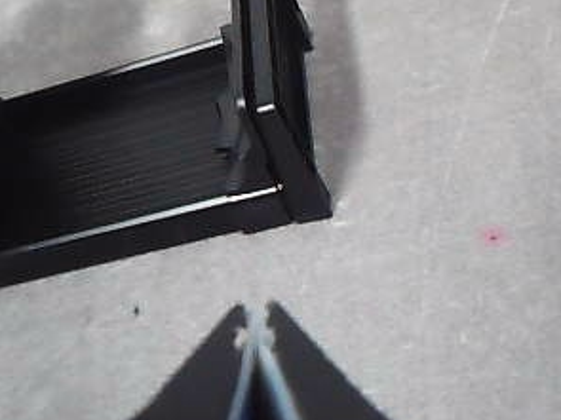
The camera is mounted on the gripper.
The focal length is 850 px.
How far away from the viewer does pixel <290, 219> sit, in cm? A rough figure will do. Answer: about 39cm
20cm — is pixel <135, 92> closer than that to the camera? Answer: no
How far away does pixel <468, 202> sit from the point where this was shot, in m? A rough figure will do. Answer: about 0.36m
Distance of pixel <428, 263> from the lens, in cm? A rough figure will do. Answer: about 35cm
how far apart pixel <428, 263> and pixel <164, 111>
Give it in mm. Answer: about 169mm
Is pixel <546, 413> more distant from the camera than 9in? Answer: yes
